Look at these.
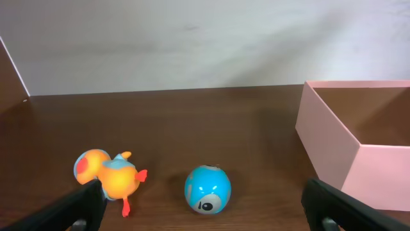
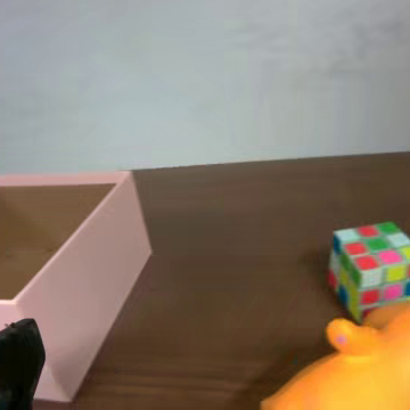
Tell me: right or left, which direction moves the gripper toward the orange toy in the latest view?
right
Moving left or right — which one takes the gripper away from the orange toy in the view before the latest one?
right
